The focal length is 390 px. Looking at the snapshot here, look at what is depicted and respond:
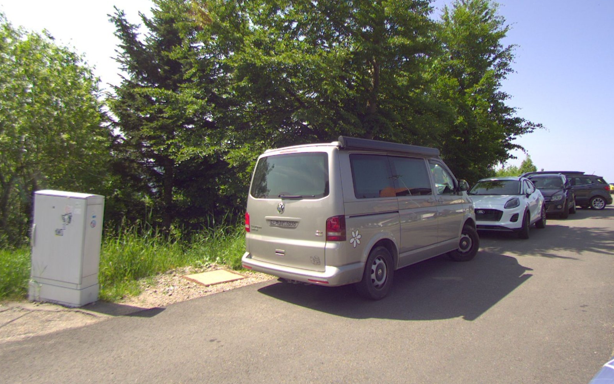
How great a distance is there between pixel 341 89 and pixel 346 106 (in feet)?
6.05

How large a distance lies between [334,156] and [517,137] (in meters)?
16.9

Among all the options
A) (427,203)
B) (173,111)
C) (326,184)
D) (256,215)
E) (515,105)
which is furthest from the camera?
(515,105)

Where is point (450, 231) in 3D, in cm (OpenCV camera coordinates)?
(237, 63, 641)

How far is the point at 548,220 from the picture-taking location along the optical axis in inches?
530

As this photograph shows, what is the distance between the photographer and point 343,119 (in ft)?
30.8

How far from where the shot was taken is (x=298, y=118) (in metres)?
9.37

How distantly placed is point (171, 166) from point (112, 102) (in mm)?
3180

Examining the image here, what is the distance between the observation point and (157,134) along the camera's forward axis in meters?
9.98

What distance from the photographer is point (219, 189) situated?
467 inches

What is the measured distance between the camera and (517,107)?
60.3ft

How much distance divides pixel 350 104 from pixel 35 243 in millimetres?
8531

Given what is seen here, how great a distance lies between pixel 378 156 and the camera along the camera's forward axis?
5.10 metres

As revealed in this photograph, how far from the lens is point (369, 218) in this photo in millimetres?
4739

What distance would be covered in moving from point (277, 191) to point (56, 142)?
7.15m

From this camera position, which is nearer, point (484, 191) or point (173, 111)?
point (173, 111)

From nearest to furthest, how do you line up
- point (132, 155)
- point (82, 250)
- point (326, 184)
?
point (326, 184)
point (132, 155)
point (82, 250)

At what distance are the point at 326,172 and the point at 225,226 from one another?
3618mm

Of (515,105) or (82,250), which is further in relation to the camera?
(515,105)

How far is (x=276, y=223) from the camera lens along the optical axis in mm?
5069

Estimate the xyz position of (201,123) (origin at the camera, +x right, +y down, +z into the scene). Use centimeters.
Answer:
(-330, -208, 1203)

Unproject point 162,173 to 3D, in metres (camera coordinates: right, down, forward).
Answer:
(-4.90, -0.59, 13.03)
